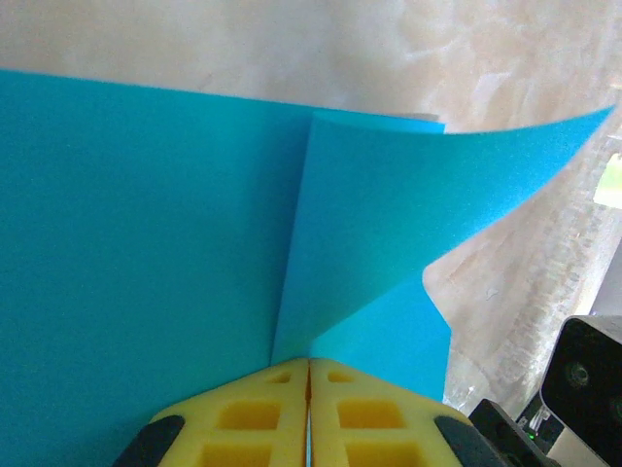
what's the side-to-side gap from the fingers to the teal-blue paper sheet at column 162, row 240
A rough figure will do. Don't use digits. Twenty-one millimetres left
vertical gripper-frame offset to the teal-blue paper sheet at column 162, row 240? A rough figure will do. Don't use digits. Forty-seven millimetres up
